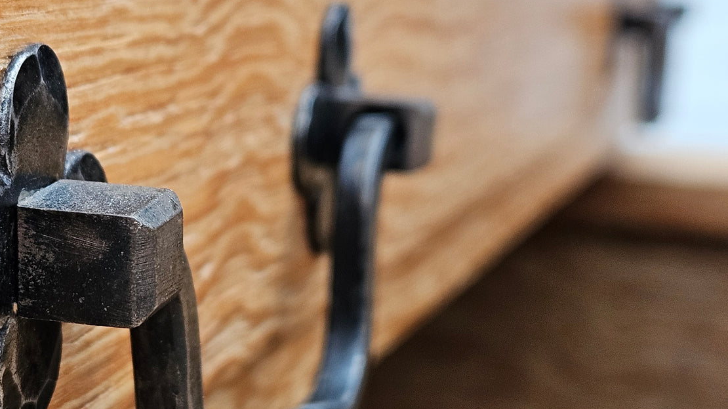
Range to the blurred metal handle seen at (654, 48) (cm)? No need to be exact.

58

